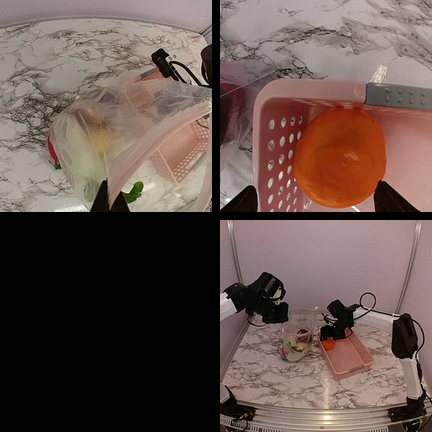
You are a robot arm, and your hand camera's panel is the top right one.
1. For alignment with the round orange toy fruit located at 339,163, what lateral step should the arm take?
1.8 centimeters to the right.
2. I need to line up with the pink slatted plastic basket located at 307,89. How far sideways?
0.4 centimeters to the left.
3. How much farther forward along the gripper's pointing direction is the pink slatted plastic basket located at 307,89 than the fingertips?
2.1 centimeters.
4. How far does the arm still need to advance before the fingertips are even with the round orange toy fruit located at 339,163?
2.1 centimeters.
